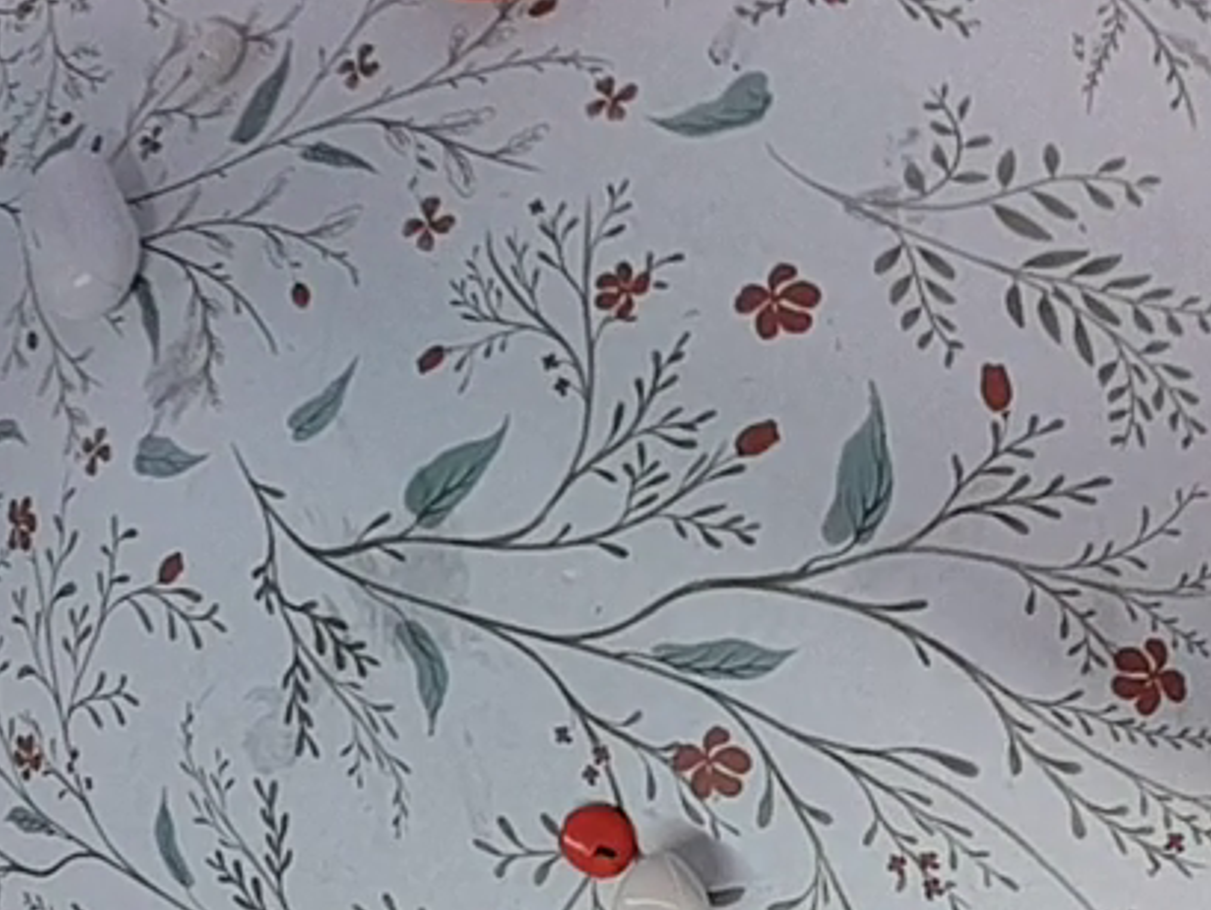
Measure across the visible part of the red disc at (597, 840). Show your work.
Actual size ≈ 1.6 cm
Edge pixels: (562, 840), (636, 840)
Apparent size = 636 − 562 = 74 px
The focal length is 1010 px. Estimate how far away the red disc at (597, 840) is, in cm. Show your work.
Distance from the camera = focal length × actual size ÷ apparent size = 1010 × 1.6 ÷ 74 = 21.8 cm
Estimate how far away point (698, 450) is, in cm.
20.6
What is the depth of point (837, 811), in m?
0.19
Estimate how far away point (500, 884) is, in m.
0.22
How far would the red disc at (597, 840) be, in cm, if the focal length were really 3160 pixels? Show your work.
Distance from the camera = focal length × actual size ÷ apparent size = 3160 × 1.6 ÷ 74 = 68.3 cm
